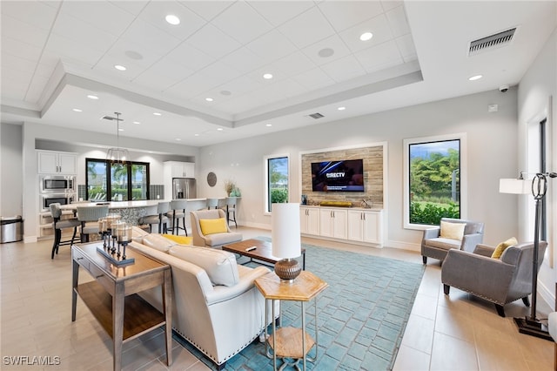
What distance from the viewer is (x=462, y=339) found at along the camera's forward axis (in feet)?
7.27

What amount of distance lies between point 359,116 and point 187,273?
5319mm

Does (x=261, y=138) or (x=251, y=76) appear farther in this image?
(x=261, y=138)

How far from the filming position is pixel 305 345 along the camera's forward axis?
179cm

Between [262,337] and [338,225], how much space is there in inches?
155

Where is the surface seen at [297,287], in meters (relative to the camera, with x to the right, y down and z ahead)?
(0.14, 0.77, 1.82)

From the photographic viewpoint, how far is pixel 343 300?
2.96 meters

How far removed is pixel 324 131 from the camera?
6.43 m

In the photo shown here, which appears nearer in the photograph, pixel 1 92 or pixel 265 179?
pixel 1 92

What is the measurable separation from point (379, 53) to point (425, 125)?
2.15 meters

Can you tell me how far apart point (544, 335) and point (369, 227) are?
3207mm

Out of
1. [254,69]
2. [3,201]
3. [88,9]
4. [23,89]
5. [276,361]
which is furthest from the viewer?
[3,201]

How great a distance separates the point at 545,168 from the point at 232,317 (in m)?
4.45

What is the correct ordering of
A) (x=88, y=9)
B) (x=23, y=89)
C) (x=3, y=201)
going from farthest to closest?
(x=3, y=201), (x=23, y=89), (x=88, y=9)

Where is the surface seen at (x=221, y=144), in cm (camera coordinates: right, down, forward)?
(-216, -156, 916)

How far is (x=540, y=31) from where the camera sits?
2.63 metres

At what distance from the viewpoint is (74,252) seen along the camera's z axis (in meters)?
2.48

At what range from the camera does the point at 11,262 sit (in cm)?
443

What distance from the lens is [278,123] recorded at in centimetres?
636

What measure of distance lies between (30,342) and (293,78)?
4766 mm

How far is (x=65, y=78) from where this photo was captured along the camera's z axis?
386cm

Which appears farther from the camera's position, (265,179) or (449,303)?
(265,179)

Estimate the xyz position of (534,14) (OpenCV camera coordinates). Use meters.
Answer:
(2.51, -1.67, 2.37)
